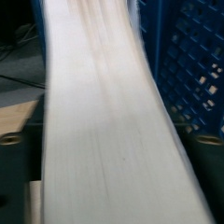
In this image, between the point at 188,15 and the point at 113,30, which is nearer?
the point at 113,30

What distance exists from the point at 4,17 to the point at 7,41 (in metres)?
0.205

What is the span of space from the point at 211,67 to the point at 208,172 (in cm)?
19.2

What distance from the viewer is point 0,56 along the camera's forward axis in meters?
1.546

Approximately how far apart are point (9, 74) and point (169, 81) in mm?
1403

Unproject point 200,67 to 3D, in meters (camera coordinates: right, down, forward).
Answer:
(0.098, -0.050, 0.242)

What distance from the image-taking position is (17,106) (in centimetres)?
37.9

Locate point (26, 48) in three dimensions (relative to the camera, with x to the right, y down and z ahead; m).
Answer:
(-0.727, -0.546, 1.642)

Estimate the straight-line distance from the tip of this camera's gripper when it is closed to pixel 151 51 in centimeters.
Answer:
22.0

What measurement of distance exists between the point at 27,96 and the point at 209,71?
4.062 feet

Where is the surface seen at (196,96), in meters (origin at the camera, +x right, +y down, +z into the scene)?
(0.100, -0.019, 0.260)

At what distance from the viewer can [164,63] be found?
11.93 inches

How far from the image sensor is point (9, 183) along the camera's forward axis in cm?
5.2

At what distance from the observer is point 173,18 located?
10.32 inches

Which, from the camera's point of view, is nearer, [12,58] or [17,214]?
[17,214]

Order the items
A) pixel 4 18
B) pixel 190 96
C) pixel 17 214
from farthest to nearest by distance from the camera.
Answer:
1. pixel 4 18
2. pixel 190 96
3. pixel 17 214

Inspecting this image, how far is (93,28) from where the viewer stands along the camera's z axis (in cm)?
10.9

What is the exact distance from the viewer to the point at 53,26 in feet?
0.348

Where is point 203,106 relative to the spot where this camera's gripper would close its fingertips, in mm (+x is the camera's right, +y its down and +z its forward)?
(115, -1, 146)

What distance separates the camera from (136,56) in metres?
0.102

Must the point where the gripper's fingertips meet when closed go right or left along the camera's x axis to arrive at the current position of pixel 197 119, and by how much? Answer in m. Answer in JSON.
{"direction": "right", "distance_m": 0.114}

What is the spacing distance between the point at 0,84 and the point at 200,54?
1.414 metres

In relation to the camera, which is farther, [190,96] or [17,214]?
[190,96]

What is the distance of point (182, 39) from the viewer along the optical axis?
258 mm

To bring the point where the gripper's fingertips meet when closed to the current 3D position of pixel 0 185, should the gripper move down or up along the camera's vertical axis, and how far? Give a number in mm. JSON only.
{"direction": "down", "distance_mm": 25}

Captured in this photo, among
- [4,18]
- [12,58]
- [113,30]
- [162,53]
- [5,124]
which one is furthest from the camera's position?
[12,58]

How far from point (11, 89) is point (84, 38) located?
1381 mm
